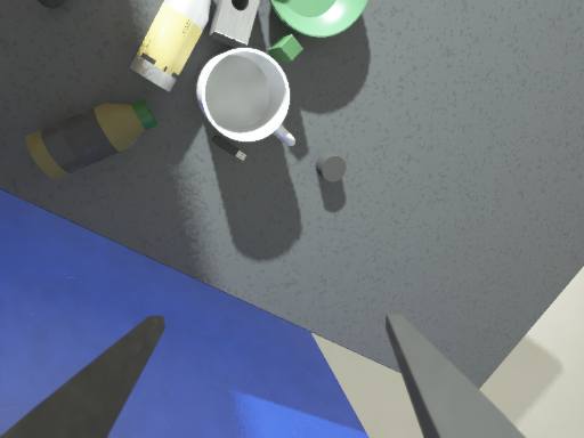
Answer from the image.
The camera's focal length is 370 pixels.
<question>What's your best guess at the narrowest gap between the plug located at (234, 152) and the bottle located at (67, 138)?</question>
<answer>64mm</answer>
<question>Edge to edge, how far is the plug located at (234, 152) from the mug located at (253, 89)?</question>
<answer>9mm</answer>
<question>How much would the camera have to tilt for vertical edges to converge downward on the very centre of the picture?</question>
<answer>27 deg</answer>
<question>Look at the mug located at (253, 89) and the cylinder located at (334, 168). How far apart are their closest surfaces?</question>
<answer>59mm</answer>
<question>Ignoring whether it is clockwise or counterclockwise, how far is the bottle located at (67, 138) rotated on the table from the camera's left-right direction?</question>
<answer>21 deg</answer>
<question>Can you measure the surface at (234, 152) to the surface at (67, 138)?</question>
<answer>174mm</answer>
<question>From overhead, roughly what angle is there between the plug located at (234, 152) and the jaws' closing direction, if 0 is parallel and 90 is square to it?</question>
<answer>37 deg</answer>
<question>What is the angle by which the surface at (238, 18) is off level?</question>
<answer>0 deg</answer>
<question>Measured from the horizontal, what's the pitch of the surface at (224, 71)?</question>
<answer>0 deg</answer>
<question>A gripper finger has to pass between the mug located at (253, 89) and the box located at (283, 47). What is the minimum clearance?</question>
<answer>18mm</answer>
